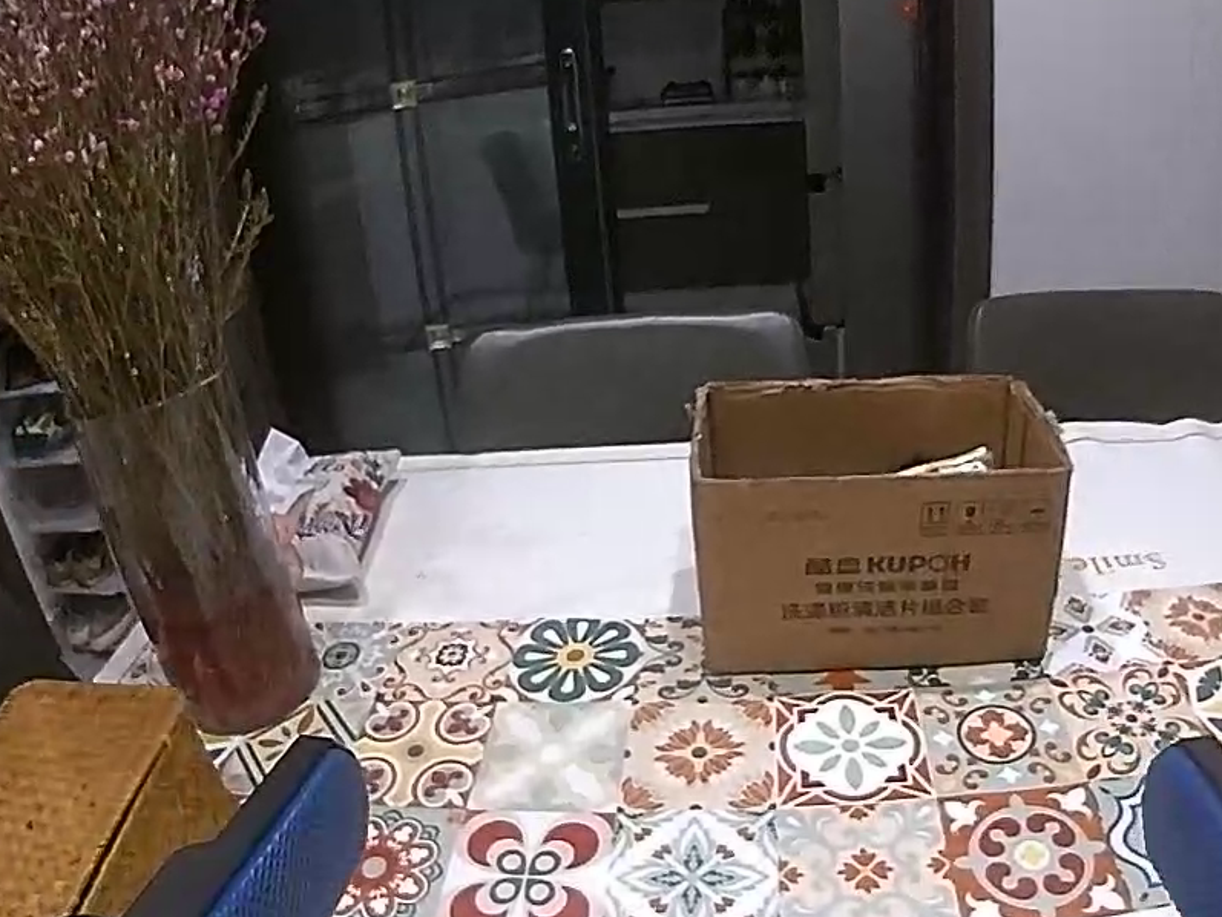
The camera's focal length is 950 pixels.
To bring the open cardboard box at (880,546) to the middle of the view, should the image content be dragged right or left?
Left

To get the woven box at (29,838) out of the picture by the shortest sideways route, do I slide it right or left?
Left

